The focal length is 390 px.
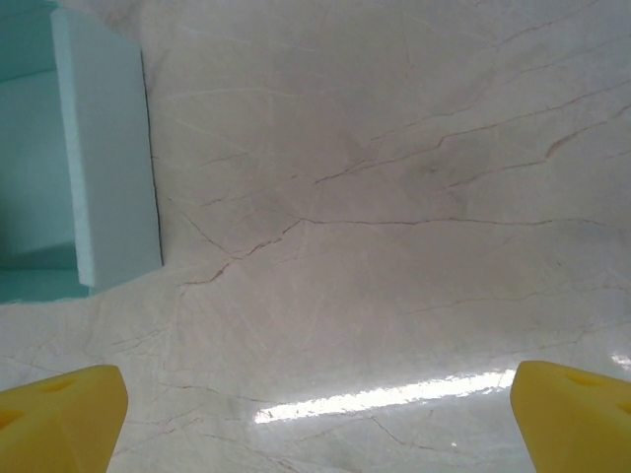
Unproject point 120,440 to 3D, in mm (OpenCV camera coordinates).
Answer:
(-100, 107, 203)

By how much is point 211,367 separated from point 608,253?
6.44 inches

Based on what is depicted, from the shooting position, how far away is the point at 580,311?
0.131 metres

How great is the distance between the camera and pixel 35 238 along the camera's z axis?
0.669 feet

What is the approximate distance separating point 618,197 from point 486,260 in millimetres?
45

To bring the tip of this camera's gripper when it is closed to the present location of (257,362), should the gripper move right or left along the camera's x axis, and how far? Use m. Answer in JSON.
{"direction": "left", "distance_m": 0.025}

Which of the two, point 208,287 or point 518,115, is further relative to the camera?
point 208,287

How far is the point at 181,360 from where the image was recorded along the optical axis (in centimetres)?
18.5

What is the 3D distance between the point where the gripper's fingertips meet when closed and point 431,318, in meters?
0.070

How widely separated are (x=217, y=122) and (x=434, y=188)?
9.4 cm

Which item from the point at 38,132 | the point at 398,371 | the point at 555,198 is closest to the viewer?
the point at 555,198

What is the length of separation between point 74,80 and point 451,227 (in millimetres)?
143

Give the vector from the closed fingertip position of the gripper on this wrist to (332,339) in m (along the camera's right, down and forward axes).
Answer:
(0.008, 0.007, 0.067)

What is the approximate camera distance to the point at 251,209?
0.165m

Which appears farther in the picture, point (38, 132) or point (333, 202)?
point (38, 132)

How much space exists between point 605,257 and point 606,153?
3.4cm

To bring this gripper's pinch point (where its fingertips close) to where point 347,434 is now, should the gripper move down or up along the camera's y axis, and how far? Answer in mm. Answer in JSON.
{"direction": "down", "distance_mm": 48}

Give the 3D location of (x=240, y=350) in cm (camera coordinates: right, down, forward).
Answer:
(-3.2, 5.1, 17.4)

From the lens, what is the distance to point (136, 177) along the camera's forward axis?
6.51 inches

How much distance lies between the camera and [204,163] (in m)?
0.169

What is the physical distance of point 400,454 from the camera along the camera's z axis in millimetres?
156

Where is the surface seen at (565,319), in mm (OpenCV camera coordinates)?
(88, 28, 133)

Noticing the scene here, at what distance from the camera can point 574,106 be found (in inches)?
4.93

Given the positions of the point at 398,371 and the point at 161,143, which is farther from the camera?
the point at 161,143

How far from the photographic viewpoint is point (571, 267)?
5.14 inches

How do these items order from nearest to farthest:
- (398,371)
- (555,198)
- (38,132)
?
1. (555,198)
2. (398,371)
3. (38,132)

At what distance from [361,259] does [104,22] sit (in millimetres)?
160
